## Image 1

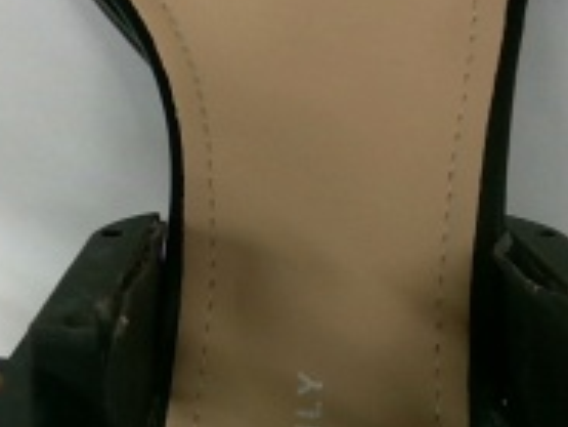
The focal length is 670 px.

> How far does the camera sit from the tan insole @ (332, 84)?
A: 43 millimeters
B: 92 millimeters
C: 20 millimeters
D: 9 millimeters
B
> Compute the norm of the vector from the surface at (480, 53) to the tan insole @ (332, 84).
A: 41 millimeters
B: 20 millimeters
B
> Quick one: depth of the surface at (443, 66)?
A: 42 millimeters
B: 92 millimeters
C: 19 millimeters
B
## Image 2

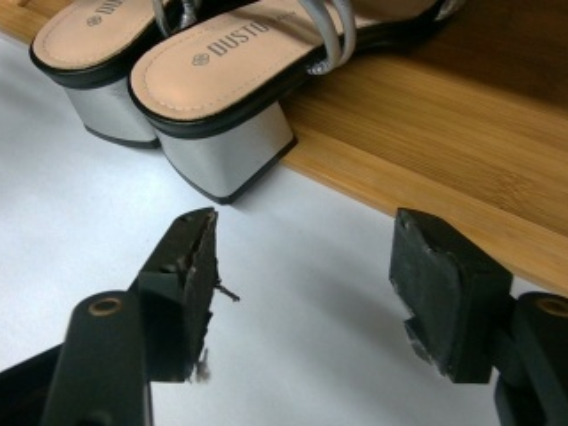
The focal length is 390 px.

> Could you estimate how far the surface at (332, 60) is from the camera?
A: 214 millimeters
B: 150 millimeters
B
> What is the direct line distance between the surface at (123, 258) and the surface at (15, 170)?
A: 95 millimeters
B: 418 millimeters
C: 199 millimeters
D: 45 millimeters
A
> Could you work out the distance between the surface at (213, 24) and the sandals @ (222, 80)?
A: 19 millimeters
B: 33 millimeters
B
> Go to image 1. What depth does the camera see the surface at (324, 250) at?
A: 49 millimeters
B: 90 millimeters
B
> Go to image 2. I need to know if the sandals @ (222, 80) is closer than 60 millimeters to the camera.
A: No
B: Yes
A
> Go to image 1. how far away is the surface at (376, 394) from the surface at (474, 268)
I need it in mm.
22 millimeters
